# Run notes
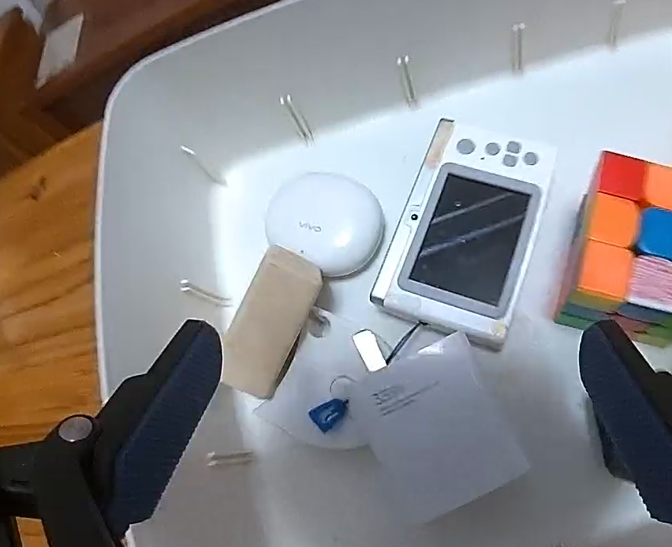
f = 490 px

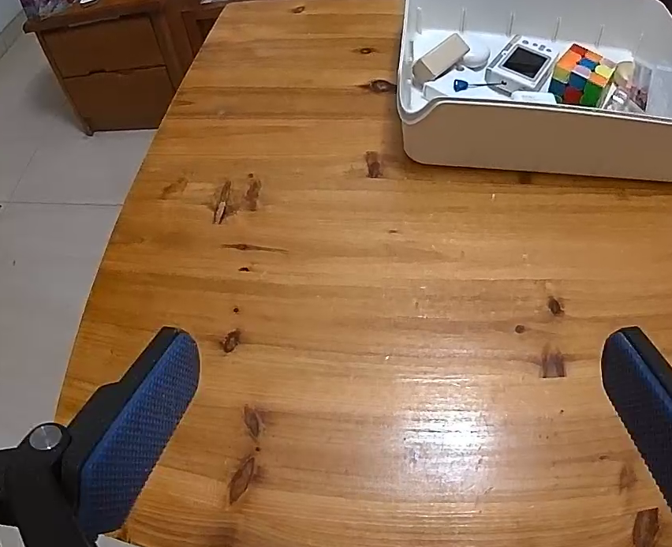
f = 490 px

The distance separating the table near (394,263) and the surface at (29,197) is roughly 143.1 centimeters.
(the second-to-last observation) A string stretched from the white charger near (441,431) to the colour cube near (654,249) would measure 10.0 centimeters.
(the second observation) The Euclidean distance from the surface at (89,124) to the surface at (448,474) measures 154.5 centimeters.
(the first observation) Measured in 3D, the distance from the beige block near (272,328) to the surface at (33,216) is 23.2 centimeters.
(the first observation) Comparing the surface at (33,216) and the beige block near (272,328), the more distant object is the surface at (33,216).
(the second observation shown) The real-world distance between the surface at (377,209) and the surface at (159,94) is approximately 113.3 centimeters.
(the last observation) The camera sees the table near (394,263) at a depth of 36.7 centimeters.
